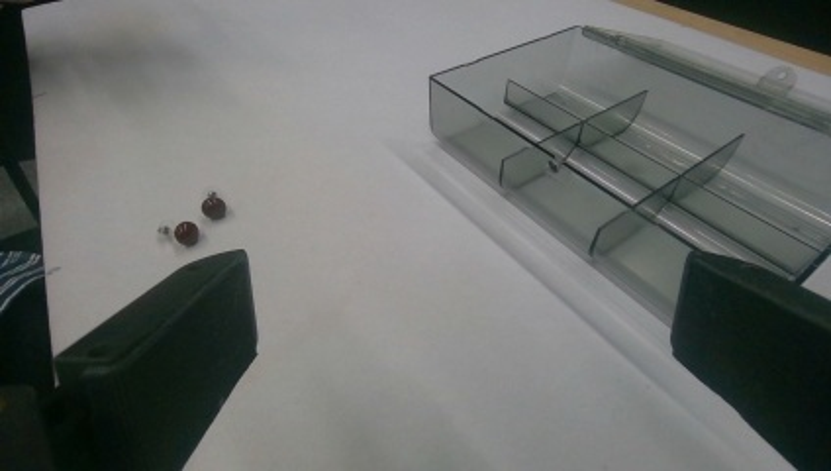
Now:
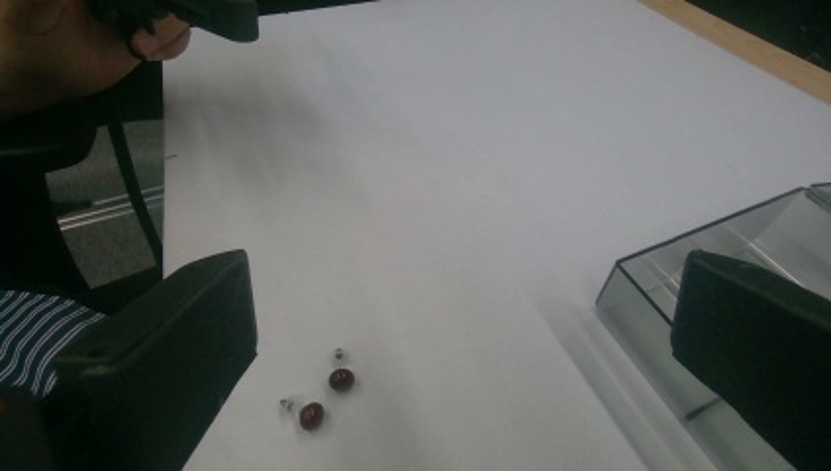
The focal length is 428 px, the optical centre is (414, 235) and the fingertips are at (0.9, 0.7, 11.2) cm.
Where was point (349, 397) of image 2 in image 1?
[222, 222]
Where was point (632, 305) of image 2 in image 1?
[461, 117]
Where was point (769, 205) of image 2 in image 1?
[554, 38]
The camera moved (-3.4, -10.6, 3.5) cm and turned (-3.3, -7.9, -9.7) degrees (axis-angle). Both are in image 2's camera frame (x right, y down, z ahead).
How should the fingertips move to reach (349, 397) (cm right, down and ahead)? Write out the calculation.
In image 1: (222, 222)
Lens distortion: small
Corrected for the turn = (222, 222) rotated by (3.3, 7.9, 9.7) degrees = (295, 173)
Shift in y = 173 - 397 = -224 px
Pixels from centre = 173 - 235 = -62 px
Depth = (focal length × move down - pixels from centre × move ahead) / shift = (428 × (-10.6) - (-62) × 3.5) / (-224) = (-4536.8 - (-217)) / (-224) = -4319.8 / (-224) = 19.3 cm
Right of the camera = (x - centre x) × depth / focal length = (349 - 414) × 19.3 / 428 = -2.9 cm
Down from the camera = (y - centre y) × depth / focal length = (397 - 235) × 19.3 / 428 = 7.3 cm
From the fingertips = (right, down, depth) - fingertips = (-2.9, 7.3, 19.3) - (0.9, 0.7, 11.2) = (-3.8, 6.6, 8.1) cm
Between the fingers? no
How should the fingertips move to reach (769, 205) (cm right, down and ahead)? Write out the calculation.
In image 1: (554, 38)
Lens distortion: small
Corrected for the turn = (554, 38) rotated by (3.3, 7.9, 9.7) degrees = (665, 28)
Shift in y = 28 - 205 = -177 px
Pixels from centre = 28 - 235 = -207 px
Depth = (focal length × move down - pixels from centre × move ahead) / shift = (428 × (-10.6) - (-207) × 3.5) / (-177) = (-4536.8 - (-724.5)) / (-177) = -3812.3 / (-177) = 21.5 cm
Right of the camera ≈ 18.0 cm
Down from the camera ≈ -1.5 cm
From the fingertips = (right, down, depth) - fingertips = (18.0, -1.5, 21.5) - (0.9, 0.7, 11.2) = (17.1, -2.2, 10.3) cm
Between the fingers? no
